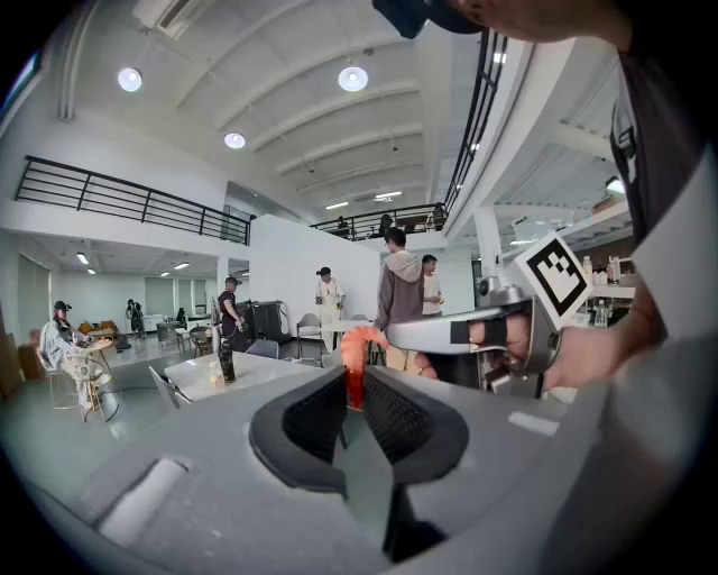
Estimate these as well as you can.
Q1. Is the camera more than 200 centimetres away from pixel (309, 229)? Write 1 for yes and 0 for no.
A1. 1

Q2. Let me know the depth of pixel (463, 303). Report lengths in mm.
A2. Approximately 4917 millimetres.

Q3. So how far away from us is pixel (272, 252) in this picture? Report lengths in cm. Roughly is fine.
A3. Approximately 430 centimetres.

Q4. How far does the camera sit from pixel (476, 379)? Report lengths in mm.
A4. Approximately 118 millimetres.

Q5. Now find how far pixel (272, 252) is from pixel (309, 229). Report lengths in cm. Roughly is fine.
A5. Approximately 125 centimetres.

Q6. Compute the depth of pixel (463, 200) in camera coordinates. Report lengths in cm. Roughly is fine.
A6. Approximately 237 centimetres.

